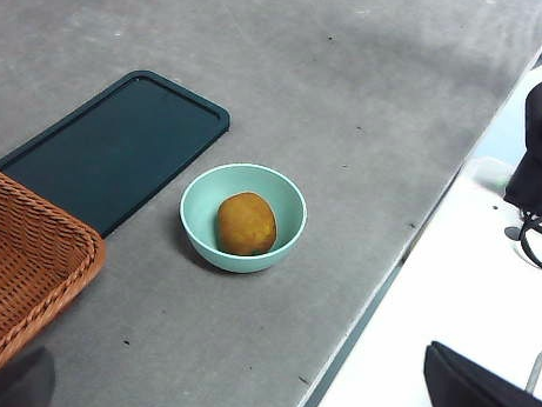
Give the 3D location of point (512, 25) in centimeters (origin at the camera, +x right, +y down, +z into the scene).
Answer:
(37.3, -27.6, 87.2)

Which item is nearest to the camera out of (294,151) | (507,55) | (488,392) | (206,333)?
(488,392)

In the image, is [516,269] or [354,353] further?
[516,269]

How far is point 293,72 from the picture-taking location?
74.7cm

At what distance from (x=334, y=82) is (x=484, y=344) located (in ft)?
1.299

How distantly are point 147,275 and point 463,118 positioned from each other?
454 mm

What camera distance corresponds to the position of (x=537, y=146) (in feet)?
1.723

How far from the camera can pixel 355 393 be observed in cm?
45.2

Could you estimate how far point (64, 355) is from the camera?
1.465ft

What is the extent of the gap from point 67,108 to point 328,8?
0.439 meters

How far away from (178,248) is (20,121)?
27.1 cm

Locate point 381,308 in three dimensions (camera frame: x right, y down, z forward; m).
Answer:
(0.105, 0.100, 0.510)

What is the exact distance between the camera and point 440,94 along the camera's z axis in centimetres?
73.9

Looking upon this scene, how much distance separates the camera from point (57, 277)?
487 millimetres

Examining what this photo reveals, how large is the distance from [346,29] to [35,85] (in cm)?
45.2

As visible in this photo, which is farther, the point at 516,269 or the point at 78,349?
the point at 516,269

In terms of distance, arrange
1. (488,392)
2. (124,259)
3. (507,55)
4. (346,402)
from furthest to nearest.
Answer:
1. (507,55)
2. (124,259)
3. (346,402)
4. (488,392)

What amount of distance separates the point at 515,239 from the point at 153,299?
1.241ft

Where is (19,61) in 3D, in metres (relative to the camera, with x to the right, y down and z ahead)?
(-0.337, -0.190, 0.713)

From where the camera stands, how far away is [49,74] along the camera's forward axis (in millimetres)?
699

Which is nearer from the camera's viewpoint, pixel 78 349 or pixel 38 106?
pixel 78 349

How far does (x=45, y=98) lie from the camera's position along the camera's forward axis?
2.189 ft

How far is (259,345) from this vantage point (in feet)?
1.546
